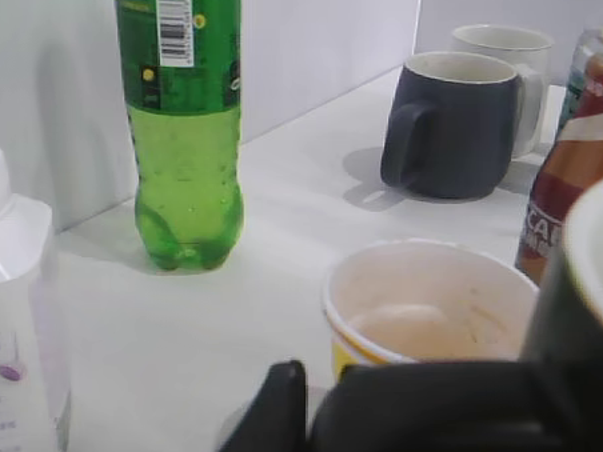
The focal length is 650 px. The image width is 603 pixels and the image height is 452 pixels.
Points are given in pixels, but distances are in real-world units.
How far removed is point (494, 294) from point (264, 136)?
1.182 ft

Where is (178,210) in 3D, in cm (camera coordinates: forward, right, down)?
(35.1, -6.6, -0.9)

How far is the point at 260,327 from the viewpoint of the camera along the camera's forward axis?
326 millimetres

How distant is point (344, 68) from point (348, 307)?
1.573 feet

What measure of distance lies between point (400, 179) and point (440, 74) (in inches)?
4.19

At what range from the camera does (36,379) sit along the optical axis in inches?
8.47

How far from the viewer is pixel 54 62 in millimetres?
367

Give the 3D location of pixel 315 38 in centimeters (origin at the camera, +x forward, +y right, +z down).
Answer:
(60.7, 1.3, -17.3)

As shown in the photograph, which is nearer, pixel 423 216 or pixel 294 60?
pixel 423 216

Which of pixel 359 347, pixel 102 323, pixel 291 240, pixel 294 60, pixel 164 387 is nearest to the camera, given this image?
pixel 359 347

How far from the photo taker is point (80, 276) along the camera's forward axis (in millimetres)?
358

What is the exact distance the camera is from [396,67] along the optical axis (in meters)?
0.779

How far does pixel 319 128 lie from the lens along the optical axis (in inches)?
23.09

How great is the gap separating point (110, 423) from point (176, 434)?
28 millimetres

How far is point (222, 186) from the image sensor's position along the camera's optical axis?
0.357 meters

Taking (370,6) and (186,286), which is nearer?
(186,286)

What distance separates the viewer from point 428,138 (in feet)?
1.451

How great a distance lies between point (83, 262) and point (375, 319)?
0.199 m

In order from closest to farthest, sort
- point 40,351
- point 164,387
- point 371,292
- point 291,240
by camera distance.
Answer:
point 40,351, point 371,292, point 164,387, point 291,240

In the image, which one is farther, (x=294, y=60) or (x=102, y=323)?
(x=294, y=60)

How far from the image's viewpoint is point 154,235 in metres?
0.359

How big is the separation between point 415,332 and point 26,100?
0.248 m

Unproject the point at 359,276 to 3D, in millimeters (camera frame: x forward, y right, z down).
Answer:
(235, 21, 18)
